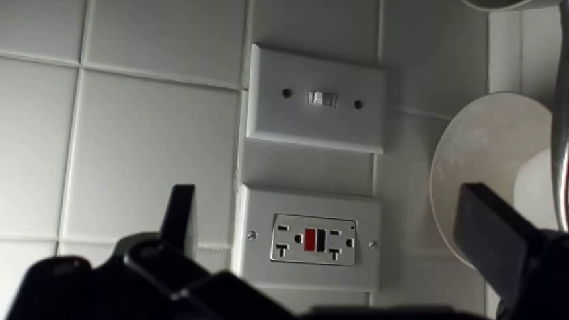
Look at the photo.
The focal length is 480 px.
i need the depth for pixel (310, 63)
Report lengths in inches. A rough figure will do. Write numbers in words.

Fourteen inches.

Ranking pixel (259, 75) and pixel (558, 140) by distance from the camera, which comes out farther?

Pixel (259, 75).

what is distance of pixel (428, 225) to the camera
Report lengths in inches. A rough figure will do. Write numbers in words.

Sixteen inches.

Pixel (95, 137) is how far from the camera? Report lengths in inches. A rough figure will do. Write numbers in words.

Twelve inches.

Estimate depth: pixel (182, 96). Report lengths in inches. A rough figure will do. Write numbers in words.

Thirteen inches.

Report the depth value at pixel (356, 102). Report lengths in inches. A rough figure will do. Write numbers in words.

Fifteen inches.

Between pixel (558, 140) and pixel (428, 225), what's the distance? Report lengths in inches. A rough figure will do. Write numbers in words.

Five inches.

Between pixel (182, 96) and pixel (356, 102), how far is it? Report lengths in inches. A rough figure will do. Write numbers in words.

Five inches.

